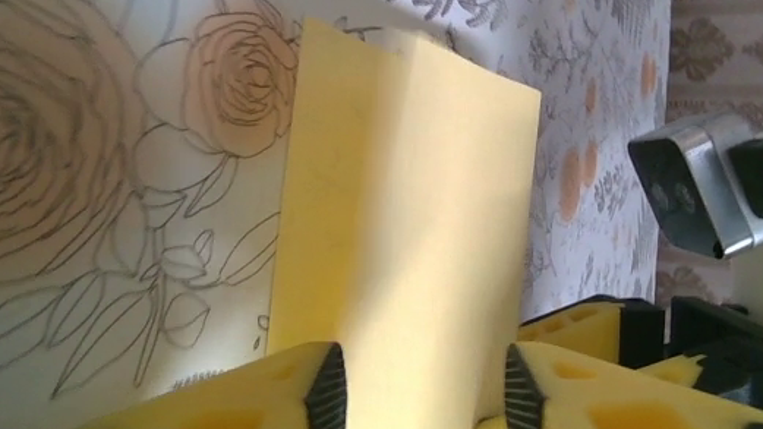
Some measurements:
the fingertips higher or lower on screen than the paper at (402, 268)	lower
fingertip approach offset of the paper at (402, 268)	4.5 cm
